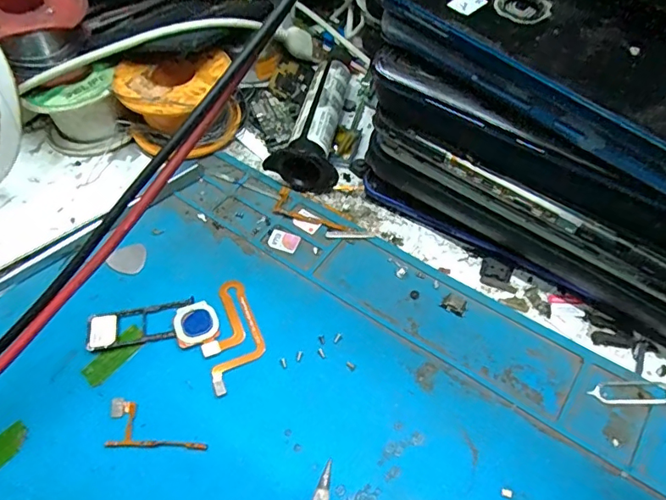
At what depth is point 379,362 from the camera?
17.5cm

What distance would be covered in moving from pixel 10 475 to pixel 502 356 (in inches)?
6.62

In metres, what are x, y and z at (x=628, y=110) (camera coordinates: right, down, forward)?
(0.082, -0.039, 0.136)

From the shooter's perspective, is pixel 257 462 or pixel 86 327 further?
pixel 86 327

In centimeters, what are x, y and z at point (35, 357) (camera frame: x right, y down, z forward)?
(-10.8, 3.9, 17.8)

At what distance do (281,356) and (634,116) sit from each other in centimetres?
13.3

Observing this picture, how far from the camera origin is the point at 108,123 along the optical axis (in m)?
0.24

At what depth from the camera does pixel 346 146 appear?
9.32 inches

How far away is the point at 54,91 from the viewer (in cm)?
22.5

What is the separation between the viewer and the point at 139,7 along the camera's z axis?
263mm

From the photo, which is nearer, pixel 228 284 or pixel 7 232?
pixel 228 284

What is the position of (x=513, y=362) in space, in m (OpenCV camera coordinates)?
(0.064, 0.040, 0.175)

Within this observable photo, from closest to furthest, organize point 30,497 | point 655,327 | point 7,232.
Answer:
point 30,497
point 655,327
point 7,232

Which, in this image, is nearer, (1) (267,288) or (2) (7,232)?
(1) (267,288)

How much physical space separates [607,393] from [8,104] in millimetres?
251

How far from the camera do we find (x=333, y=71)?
0.803 feet

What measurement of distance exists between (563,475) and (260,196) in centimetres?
15.7

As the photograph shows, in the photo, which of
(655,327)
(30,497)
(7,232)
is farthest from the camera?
(7,232)

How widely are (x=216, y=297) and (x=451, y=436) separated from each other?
99mm

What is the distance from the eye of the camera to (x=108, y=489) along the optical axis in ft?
0.50

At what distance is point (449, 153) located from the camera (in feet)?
0.56

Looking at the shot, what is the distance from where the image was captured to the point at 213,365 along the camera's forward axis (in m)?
0.18

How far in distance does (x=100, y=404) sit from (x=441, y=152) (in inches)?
5.80
